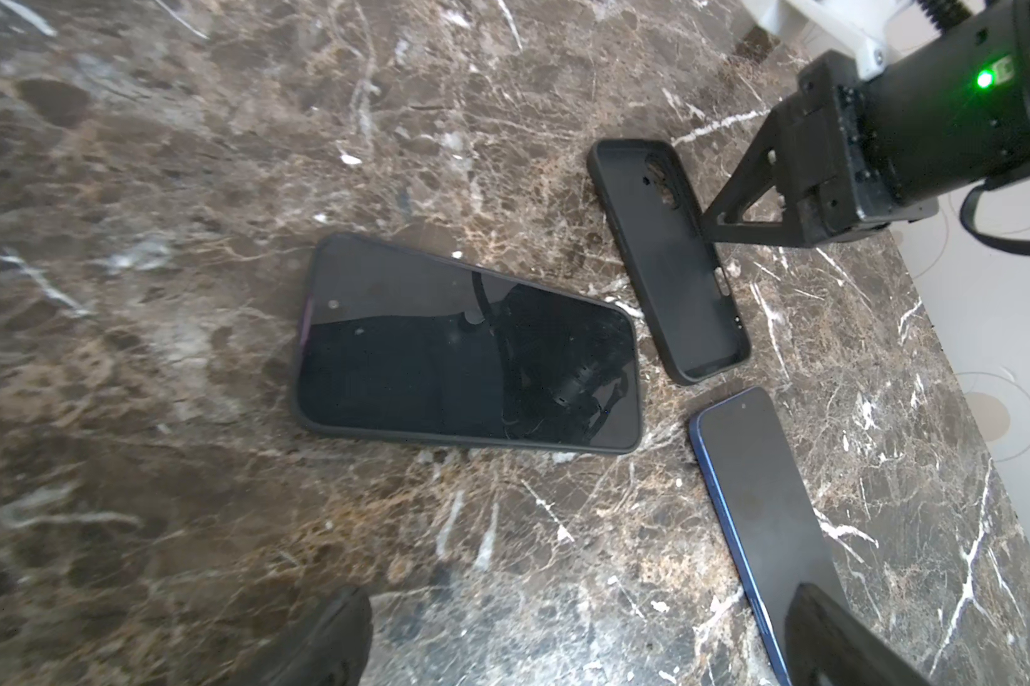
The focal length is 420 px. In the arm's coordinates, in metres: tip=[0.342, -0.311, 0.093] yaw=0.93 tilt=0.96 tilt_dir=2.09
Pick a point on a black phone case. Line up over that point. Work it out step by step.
Black phone case: pixel (646, 192)
Going straight down, the gripper lands at: (466, 590)
Error right in the picture ≈ 0.096 m
Error up in the picture ≈ 0.215 m
Picture right, in the arm's axes = (cos(yaw), sin(yaw)) = (cos(0.93), sin(0.93)) = (0.598, 0.802)
Picture up, in the arm's axes = (-sin(yaw), cos(yaw)) = (-0.802, 0.598)
Move = error right · picture right + error up · picture up = 0.096 · (0.598, 0.802) + 0.215 · (-0.802, 0.598) = (-0.115, 0.206) m
Target = tip + move = (0.342, -0.311) + (-0.115, 0.206) = (0.227, -0.105) m
Distance to move = √((-0.115)² + 0.206²) = 0.236 m
Already lined up (within 0.02 m)? 0.236 ≥ 0.02, so no
